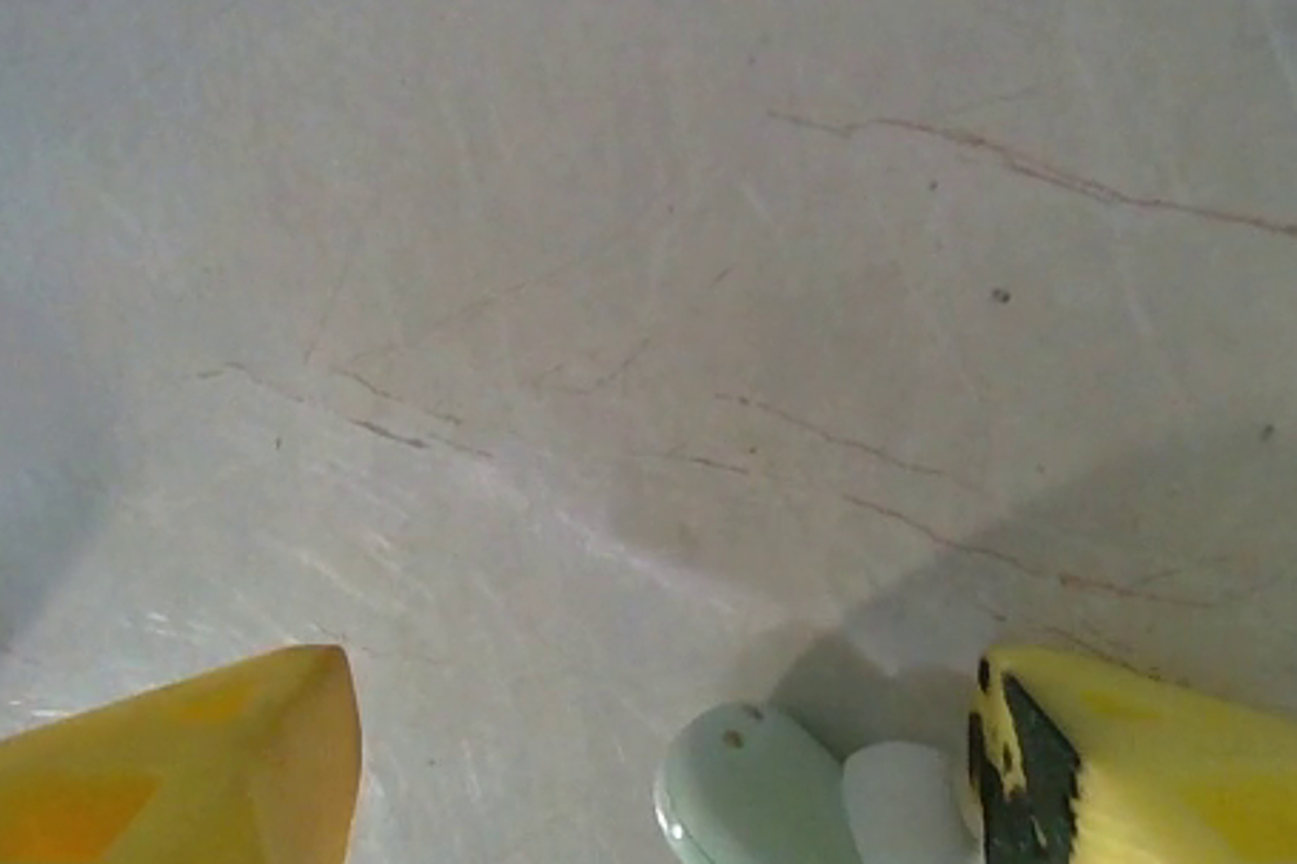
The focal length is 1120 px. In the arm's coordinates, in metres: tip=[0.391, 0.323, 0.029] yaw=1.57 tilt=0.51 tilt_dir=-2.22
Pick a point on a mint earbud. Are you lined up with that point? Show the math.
Mint earbud: pixel (762, 825)
Where the gripper would land: (723, 633)
Offset right in the picture ≈ 0.008 m
Offset up in the picture ≈ -0.010 m
Picture right, in the arm's axes = (cos(yaw), sin(yaw)) = (cos(1.57), sin(1.57)) = (0.001, 1.000)
Picture up, in the arm's axes = (-sin(yaw), cos(yaw)) = (-1.000, 0.001)
Move = offset right × picture right + offset up × picture up = 0.008 × (0.001, 1.000) + (-0.010) × (-1.000, 0.001) = (0.010, 0.008) m
New position = tip + move = (0.391, 0.323) + (0.010, 0.008) = (0.401, 0.331) m
Length of the move = √(0.010² + 0.008²) = 0.013 m
Lined up (within 0.02 m)? 0.013 < 0.02, so yes
